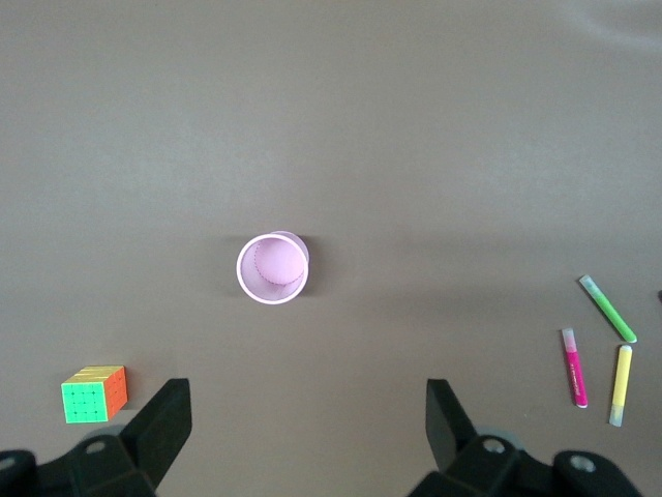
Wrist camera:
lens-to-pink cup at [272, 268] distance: 59.5 cm
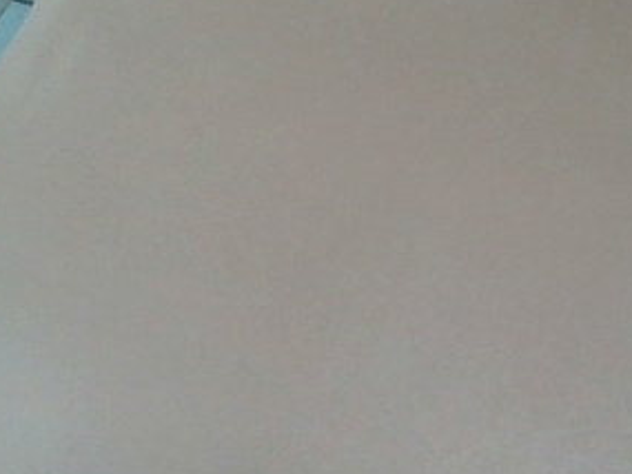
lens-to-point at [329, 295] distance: 40.8 cm
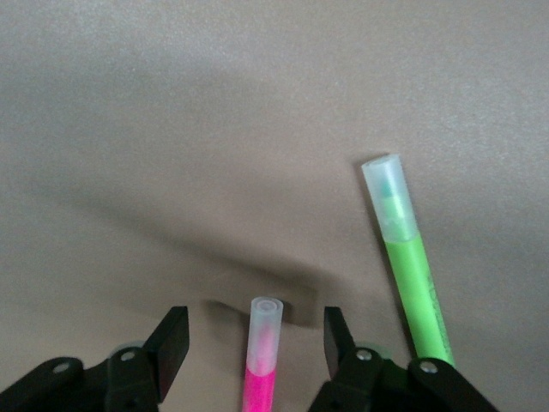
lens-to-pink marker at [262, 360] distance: 16.5 cm
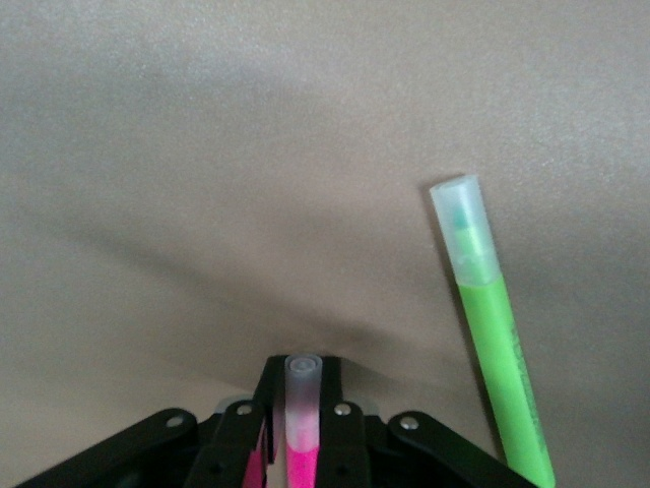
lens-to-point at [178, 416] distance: 11.2 cm
